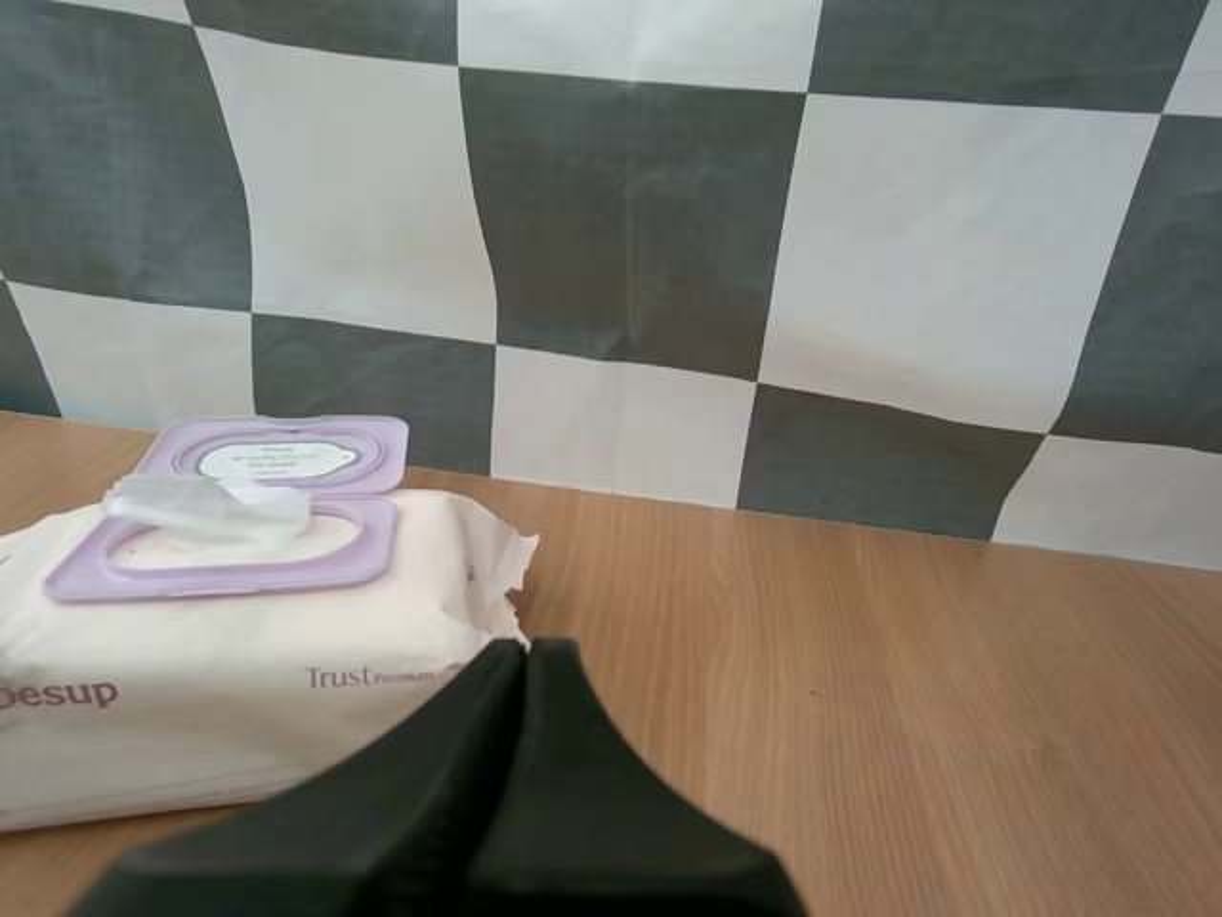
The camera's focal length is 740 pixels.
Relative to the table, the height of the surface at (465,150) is 19.2 cm.
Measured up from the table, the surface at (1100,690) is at 0.0 cm.
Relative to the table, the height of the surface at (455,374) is 6.2 cm.
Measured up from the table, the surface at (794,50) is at 24.7 cm.
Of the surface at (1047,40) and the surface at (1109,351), the surface at (1109,351) is lower.
